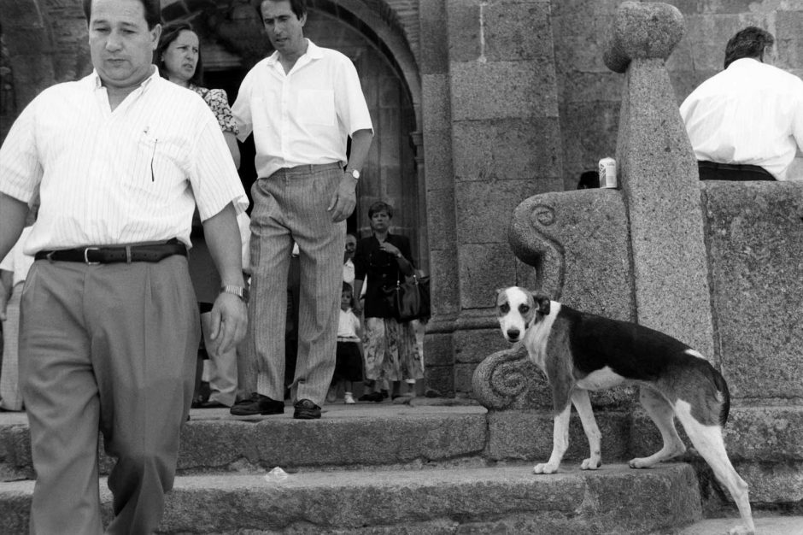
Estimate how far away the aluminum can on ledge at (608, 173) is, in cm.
564.1
